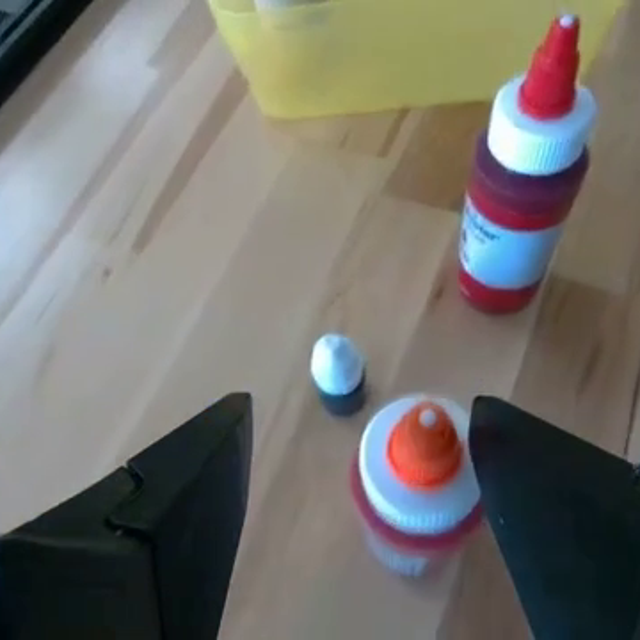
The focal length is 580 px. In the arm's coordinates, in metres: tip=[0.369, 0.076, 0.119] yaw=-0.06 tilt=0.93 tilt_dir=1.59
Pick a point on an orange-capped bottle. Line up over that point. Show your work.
Orange-capped bottle: at (422, 466)
Spot straight below the gripper: (375, 465)
Offset right in the image ≈ 0.010 m
Offset up in the image ≈ -0.002 m
Image right, in the arm's axes = (cos(yaw), sin(yaw)) = (cos(-0.06), sin(-0.06)) = (0.998, -0.060)
Image up, in the arm's axes = (-sin(yaw), cos(yaw)) = (0.060, 0.998)
Move = offset right · image right + offset up · image up = 0.010 · (0.998, -0.060) + (-0.002) · (0.060, 0.998) = (0.010, -0.003) m
Goal = tip + move = (0.369, 0.076) + (0.010, -0.003) = (0.379, 0.073) m
Length of the move = √(0.010² + (-0.003)²) = 0.010 m
Lined up before moving (within 0.02 m)? 0.010 < 0.02, so yes
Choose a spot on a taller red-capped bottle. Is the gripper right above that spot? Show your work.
Taller red-capped bottle: at (527, 169)
Spot straight below the gripper: (375, 465)
Offset right in the image ≈ 0.049 m
Offset up in the image ≈ 0.087 m
Image right, in the arm's axes = (cos(yaw), sin(yaw)) = (cos(-0.06), sin(-0.06)) = (0.998, -0.060)
Image up, in the arm's axes = (-sin(yaw), cos(yaw)) = (0.060, 0.998)
Move = offset right · image right + offset up · image up = 0.049 · (0.998, -0.060) + 0.087 · (0.060, 0.998) = (0.054, 0.084) m
Goal = tip + move = (0.369, 0.076) + (0.054, 0.084) = (0.423, 0.160) m
Length of the move = √(0.054² + 0.084²) = 0.100 m
Lined up (within 0.02 m)? 0.100 ≥ 0.02, so no
